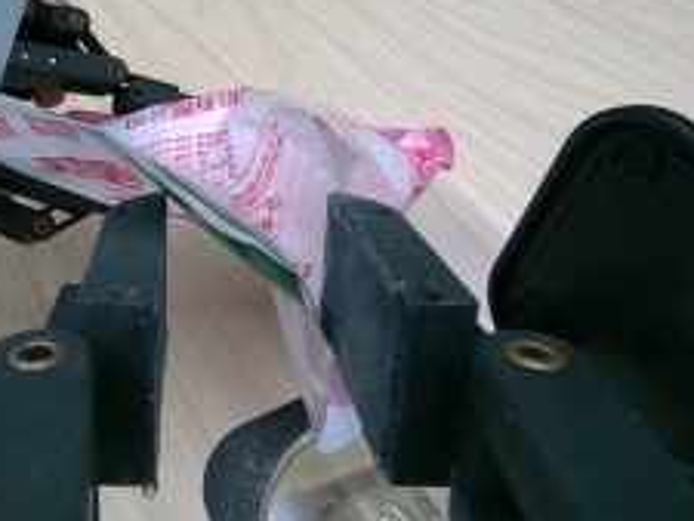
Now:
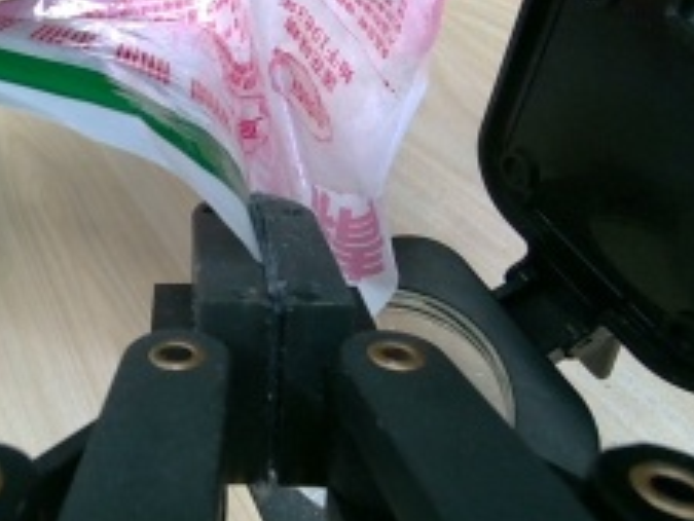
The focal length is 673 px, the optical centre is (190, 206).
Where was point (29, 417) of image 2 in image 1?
out of view
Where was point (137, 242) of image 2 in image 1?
hidden
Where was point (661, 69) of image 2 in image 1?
[690, 254]
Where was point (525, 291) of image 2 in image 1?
hidden
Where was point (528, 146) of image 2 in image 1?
[541, 290]
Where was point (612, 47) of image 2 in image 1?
[641, 223]
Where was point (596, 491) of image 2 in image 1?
on the gripper
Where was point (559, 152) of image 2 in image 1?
[573, 303]
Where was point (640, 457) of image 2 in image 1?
on the gripper
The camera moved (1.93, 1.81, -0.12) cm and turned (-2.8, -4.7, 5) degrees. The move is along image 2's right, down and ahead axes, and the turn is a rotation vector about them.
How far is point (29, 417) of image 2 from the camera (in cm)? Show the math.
Same point in image 1: out of view, so can't triangulate
Depth by eye ≈ 27.3 cm
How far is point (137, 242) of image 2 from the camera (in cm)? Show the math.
Same point in image 1: hidden, so can't triangulate
Depth by eye ≈ 31.0 cm
